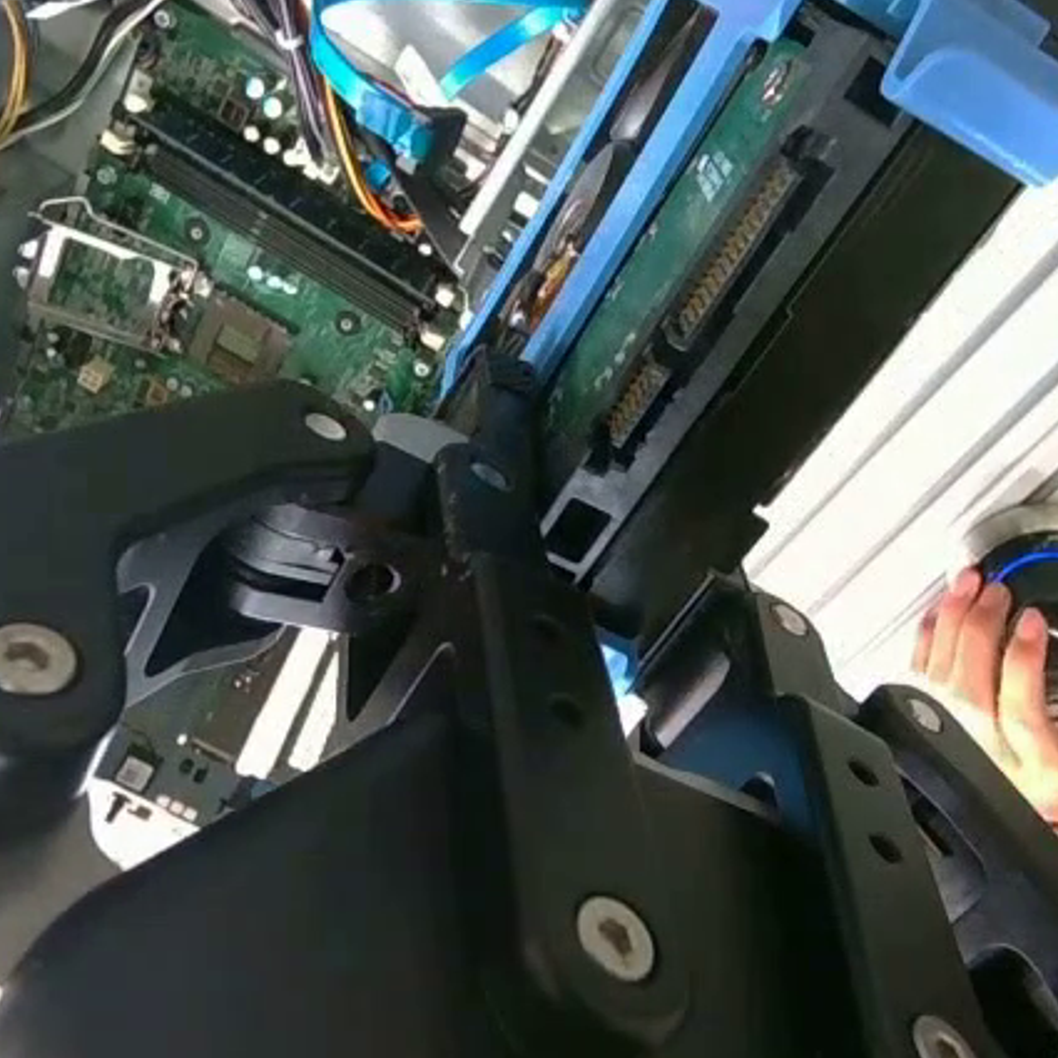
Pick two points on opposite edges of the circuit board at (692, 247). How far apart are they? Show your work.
Physical span ≈ 5.8 cm
Opposite edges: (553, 468), (804, 71)
Apparent span = √((804 − 553)² + (468 − 71)²) = 470 px
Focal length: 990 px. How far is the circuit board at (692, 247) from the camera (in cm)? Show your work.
Depth = focal length × physical span / apparent span = 990 × 5.8 / 470 = 12.2 cm
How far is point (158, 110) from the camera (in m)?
0.387
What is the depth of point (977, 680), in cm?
44.7
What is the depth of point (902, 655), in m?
0.528
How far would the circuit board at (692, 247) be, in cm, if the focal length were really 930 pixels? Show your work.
Depth = focal length × physical span / apparent span = 930 × 5.8 / 470 = 11.5 cm
